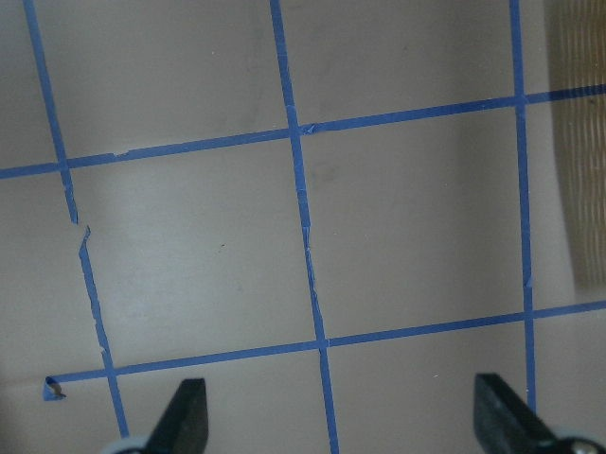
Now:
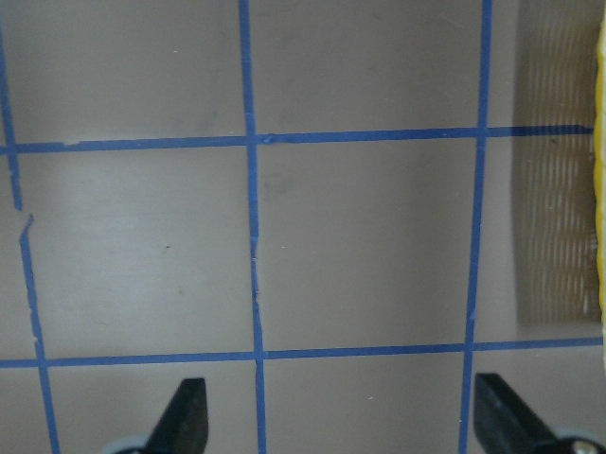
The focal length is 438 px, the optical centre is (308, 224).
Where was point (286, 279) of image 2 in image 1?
[340, 265]
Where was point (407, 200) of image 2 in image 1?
[453, 175]
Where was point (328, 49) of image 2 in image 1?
[361, 35]
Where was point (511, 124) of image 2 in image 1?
[548, 89]
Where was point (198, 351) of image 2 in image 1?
[260, 345]
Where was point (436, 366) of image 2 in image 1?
[498, 338]
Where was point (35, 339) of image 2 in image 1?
[102, 349]
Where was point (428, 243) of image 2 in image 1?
[478, 215]
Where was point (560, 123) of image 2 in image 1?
[596, 83]
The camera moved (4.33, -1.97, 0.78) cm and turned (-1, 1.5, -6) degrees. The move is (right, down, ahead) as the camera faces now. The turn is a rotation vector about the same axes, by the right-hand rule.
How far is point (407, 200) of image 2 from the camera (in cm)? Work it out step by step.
Same point in image 1: (453, 175)
Lens distortion: small
With the camera's turn undone = (453, 175) rotated by (1, -1.5, 6) degrees = (445, 182)
Shift in x = 445 − 407 = 38 px
Pixels from centre = 445 − 308 = 137 px
Depth = (focal length × move right − pixels from centre × move ahead) / shift = (438 × 4.33 − 137 × 0.78) / 38 = (1896.54 − 106.86) / 38 = 1789.68 / 38 = 47.1 cm
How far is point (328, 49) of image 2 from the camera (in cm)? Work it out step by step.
Same point in image 1: (361, 35)
Lens distortion: small
With the camera's turn undone = (361, 35) rotated by (1, -1.5, 6) degrees = (370, 33)
Shift in x = 370 − 328 = 42 px
Pixels from centre = 370 − 308 = 62 px
Depth = (focal length × move right − pixels from centre × move ahead) / shift = (438 × 4.33 − 62 × 0.78) / 42 = (1896.54 − 48.36) / 42 = 1848.18 / 42 = 44.0 cm
